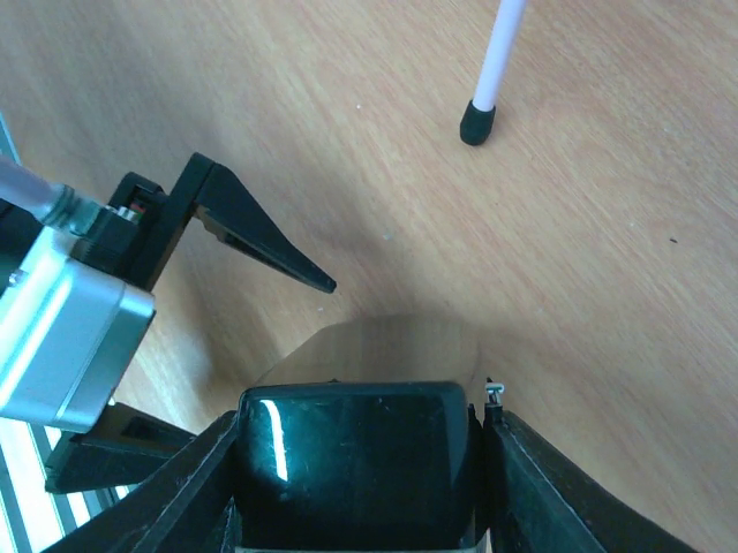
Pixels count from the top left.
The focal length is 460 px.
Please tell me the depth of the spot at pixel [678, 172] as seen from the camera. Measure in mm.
274 millimeters.
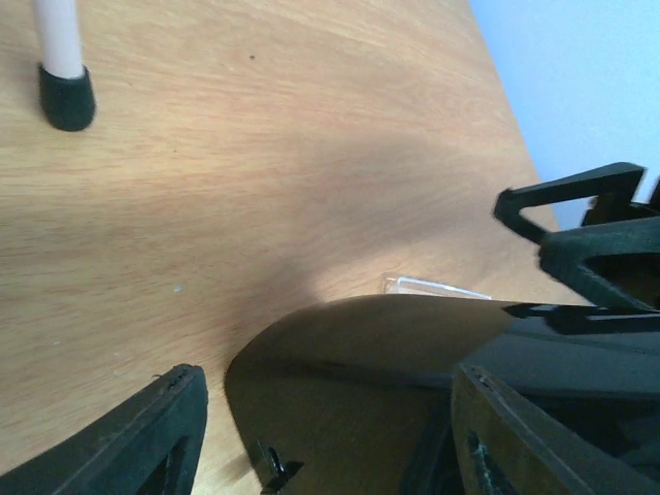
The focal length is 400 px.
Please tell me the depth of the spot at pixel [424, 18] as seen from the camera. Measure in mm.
521 millimeters.
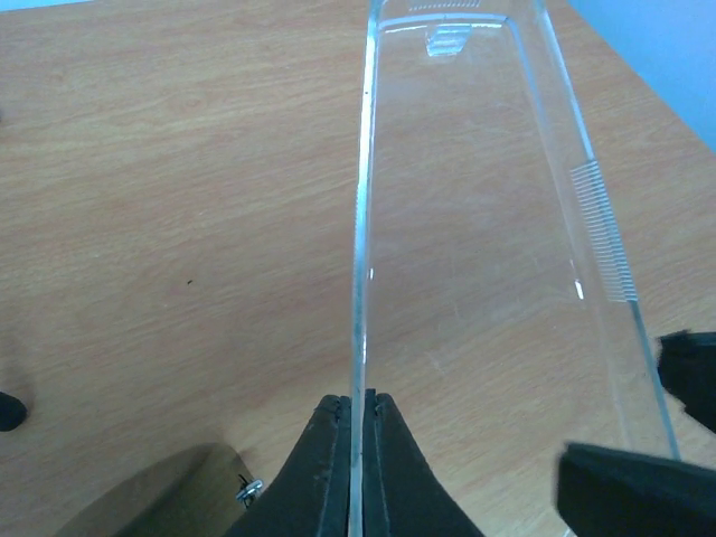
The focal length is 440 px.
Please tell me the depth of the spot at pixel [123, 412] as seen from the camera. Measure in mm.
282 millimeters.
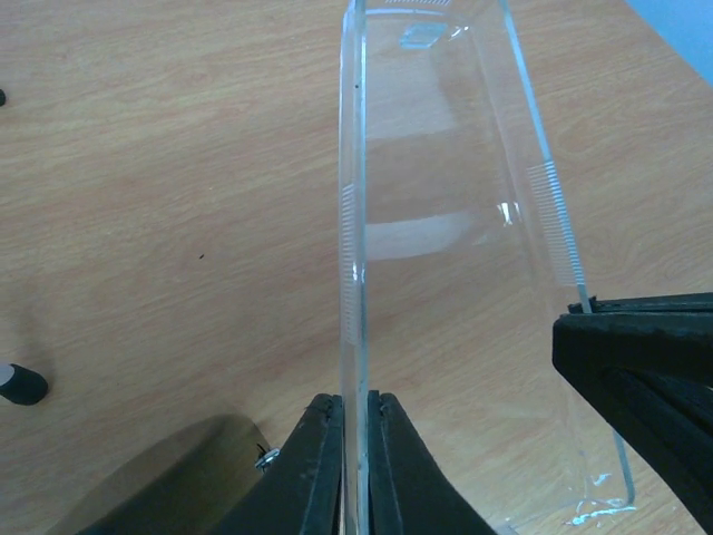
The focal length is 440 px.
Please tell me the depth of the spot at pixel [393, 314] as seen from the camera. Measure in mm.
322 millimeters.
